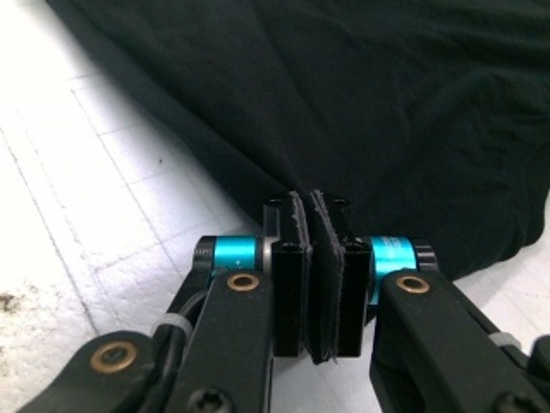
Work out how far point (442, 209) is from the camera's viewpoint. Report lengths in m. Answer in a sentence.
Point (442, 209) has a depth from the camera of 0.148 metres.

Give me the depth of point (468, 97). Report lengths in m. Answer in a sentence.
From the lens, point (468, 97) is about 0.196 metres away.

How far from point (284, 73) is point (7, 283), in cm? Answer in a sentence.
Point (284, 73) lies at a distance from point (7, 283) of about 12.9 centimetres.

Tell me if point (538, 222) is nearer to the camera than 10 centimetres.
No

